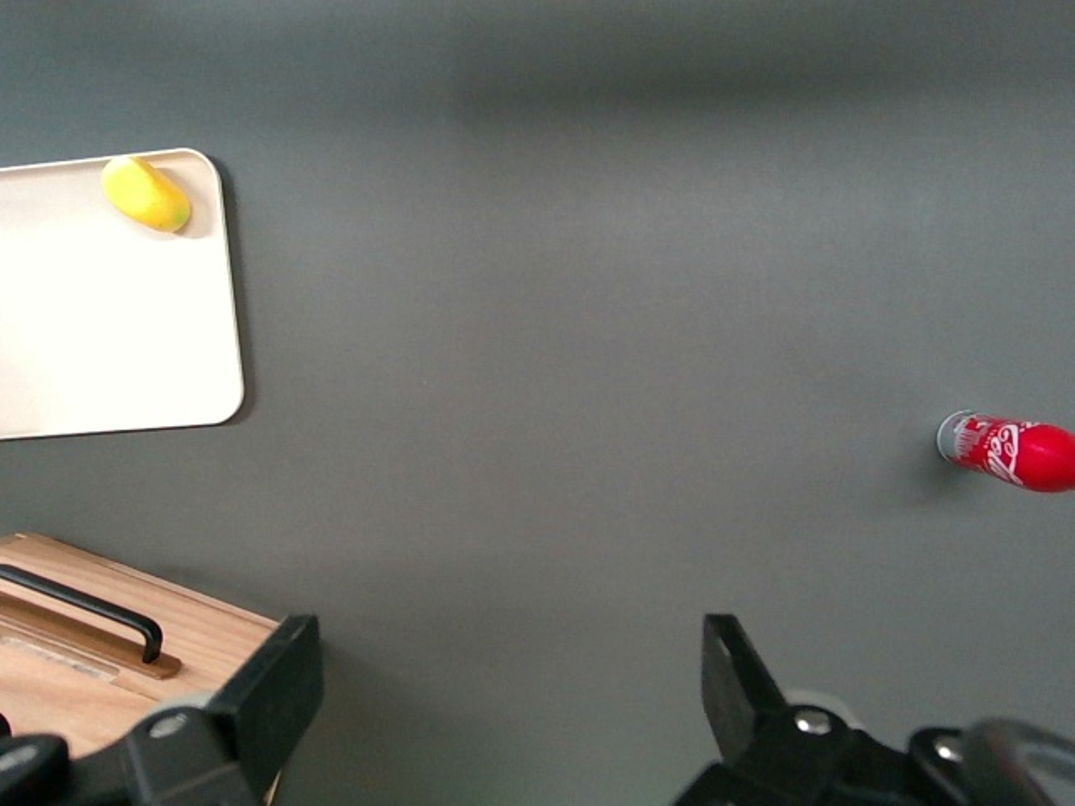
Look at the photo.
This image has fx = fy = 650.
Query: Suppose the yellow lemon moved straight down the image without any sideways drift. Would it end up in the right half of the frame?
Result: no
Query: Suppose this picture is shown in an ordinary, unmirrored preview. Does the yellow lemon appear on the left or right side of the bottle at (1028,454)?
Result: left
Query: To set a sponge in the same half of the image as the bottle at (1028,454), should the robot put it in the right or left half?
Result: right
